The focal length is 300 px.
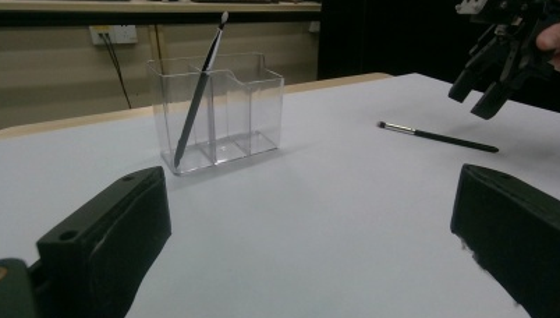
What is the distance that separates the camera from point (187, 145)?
29.1cm

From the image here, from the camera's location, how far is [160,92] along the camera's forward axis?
0.867 feet

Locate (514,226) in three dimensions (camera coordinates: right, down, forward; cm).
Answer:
(5.4, 1.6, 6.9)

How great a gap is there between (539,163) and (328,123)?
0.263 meters

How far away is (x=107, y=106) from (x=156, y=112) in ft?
4.230

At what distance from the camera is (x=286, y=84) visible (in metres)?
1.969

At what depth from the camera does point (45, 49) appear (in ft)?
3.820

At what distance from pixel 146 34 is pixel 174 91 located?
1306 millimetres

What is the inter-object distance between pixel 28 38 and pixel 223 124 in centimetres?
127.7

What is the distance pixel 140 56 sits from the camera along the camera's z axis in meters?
1.378

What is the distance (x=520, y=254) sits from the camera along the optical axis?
68mm

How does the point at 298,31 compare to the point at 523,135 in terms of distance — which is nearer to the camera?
the point at 523,135

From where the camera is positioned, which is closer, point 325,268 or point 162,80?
point 325,268

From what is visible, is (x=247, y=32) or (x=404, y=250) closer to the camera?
(x=404, y=250)

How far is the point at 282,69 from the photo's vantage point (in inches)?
74.63

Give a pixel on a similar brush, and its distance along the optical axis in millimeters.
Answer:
[197,95], 273 millimeters

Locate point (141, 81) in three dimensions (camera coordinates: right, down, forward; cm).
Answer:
(-65.6, -36.6, 142.5)

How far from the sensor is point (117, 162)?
31.9 centimetres
